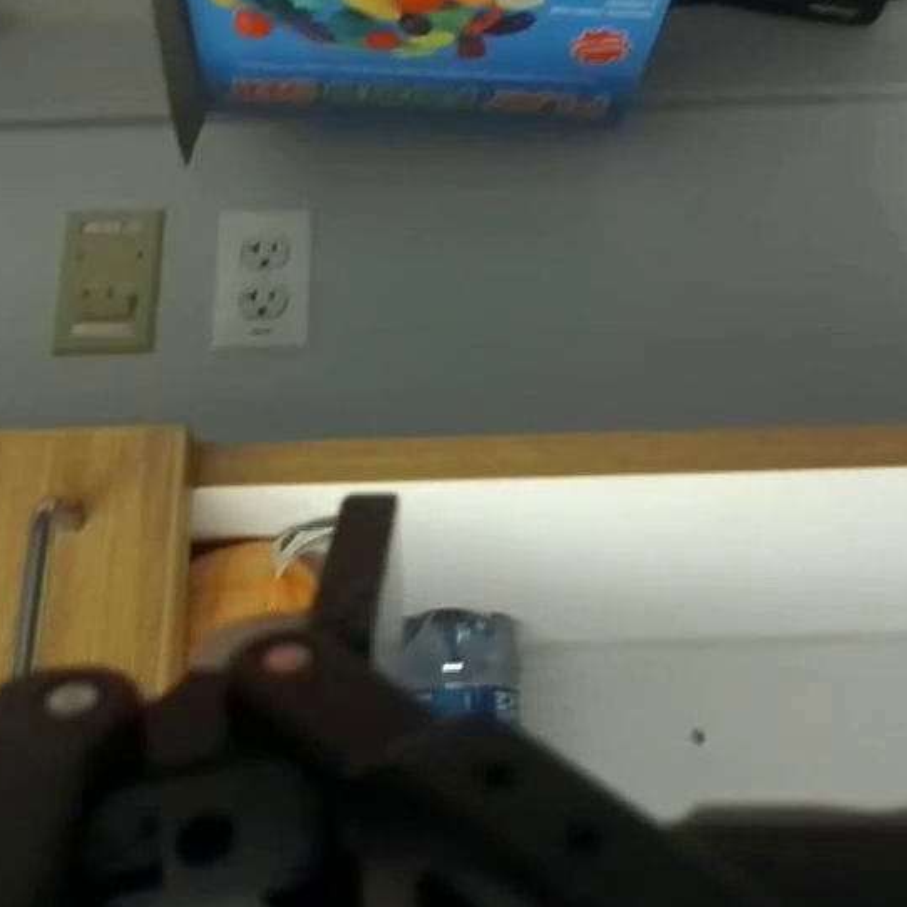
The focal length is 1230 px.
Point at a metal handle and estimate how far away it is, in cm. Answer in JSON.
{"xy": [56, 514], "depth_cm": 40.1}
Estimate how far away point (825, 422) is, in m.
0.818
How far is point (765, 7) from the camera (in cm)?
90.0
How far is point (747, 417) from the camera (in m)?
0.819
